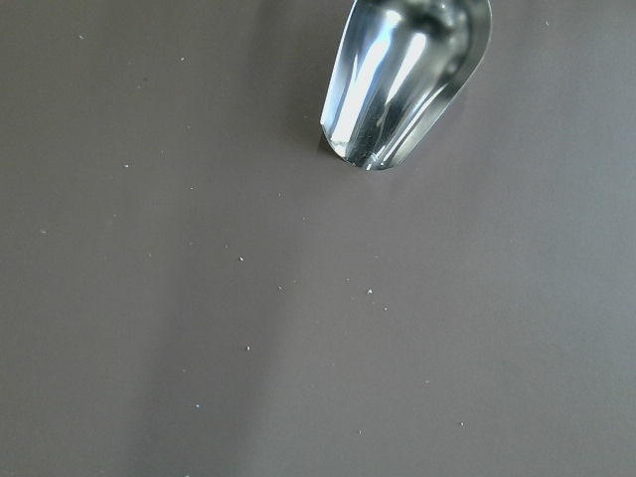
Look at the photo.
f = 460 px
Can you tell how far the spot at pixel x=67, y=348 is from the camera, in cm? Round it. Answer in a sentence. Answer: The camera is separated from the spot at pixel x=67, y=348 by 36 cm.
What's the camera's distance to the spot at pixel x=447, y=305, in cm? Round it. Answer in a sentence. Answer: The spot at pixel x=447, y=305 has a depth from the camera of 35 cm.
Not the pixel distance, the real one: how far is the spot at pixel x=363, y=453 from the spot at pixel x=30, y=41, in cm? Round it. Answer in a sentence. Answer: The direct distance between the spot at pixel x=363, y=453 and the spot at pixel x=30, y=41 works out to 42 cm.
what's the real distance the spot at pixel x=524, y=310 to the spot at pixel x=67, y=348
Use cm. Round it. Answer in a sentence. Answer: A straight line from the spot at pixel x=524, y=310 to the spot at pixel x=67, y=348 would be 36 cm long.
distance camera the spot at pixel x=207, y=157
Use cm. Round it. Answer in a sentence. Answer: The spot at pixel x=207, y=157 sits 36 cm from the camera.
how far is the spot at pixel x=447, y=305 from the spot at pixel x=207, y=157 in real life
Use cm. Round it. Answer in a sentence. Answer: Between the spot at pixel x=207, y=157 and the spot at pixel x=447, y=305, the distance is 22 cm.
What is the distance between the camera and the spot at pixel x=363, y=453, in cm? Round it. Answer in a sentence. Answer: The camera is separated from the spot at pixel x=363, y=453 by 35 cm.
